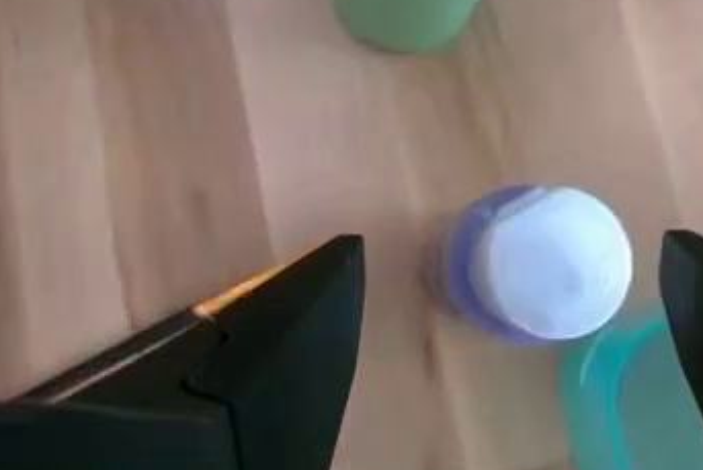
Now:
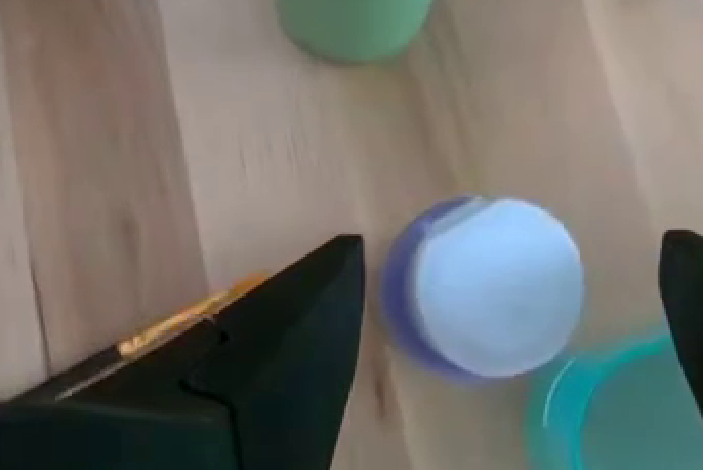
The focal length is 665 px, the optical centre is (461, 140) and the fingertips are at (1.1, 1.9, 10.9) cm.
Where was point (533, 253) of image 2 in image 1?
[589, 235]
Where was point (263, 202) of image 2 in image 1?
[323, 178]
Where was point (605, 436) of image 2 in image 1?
[638, 397]
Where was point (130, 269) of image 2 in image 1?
[202, 237]
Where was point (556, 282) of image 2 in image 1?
[607, 258]
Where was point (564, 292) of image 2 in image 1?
[615, 266]
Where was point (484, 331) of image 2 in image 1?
[548, 300]
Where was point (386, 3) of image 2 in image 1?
[441, 1]
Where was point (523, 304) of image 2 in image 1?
[579, 276]
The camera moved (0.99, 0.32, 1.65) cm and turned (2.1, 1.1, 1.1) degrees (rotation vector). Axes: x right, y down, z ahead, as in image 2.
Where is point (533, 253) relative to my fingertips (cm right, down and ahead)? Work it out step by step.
In image 1: (589, 235)
Lens distortion: small
With the camera's turn undone = (589, 235) rotated by (-2.1, -1.1, -1.1) degrees = (579, 257)
Parallax in x = 579 - 533 = 46 px
Pixels from centre = 579 - 461 = 118 px
Depth = (focal length · move right - pixels from centre · move ahead) / parallax = (665 · 0.99 - 118 · 1.65) / 46 = (658.35 - 194.7) / 46 = 463.65 / 46 = 10.1 cm
Right of the camera = (x - centre x) · depth / focal length = (533 - 461) · 10.1 / 665 = 1.1 cm
Down from the camera = (y - centre y) · depth / focal length = (253 - 140) · 10.1 / 665 = 1.7 cm
Offset = (right, down, depth) - fingertips = (1.1, 1.7, 10.1) - (1.1, 1.9, 10.9) = (0.0, -0.2, -0.8) cm
Between the fingers? yes
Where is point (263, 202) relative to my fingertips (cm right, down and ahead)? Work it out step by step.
In image 1: (323, 178)
Lens distortion: small
With the camera's turn undone = (323, 178) rotated by (-2.1, -1.1, -1.1) degrees = (310, 206)
Parallax in x = 310 - 263 = 47 px
Pixels from centre = 310 - 461 = -151 px
Depth = (focal length · move right - pixels from centre · move ahead) / parallax = (665 · 0.99 - (-151) · 1.65) / 47 = (658.35 - (-249.15)) / 47 = 907.5 / 47 = 19.3 cm
Right of the camera = (x - centre x) · depth / focal length = (263 - 461) · 19.3 / 665 = -5.7 cm
Down from the camera = (y - centre y) · depth / focal length = (202 - 140) · 19.3 / 665 = 1.8 cm
Offset = (right, down, depth) - fingertips = (-5.7, 1.8, 19.3) - (1.1, 1.9, 10.9) = (-6.8, -0.1, 8.4) cm
Between the fingers? no
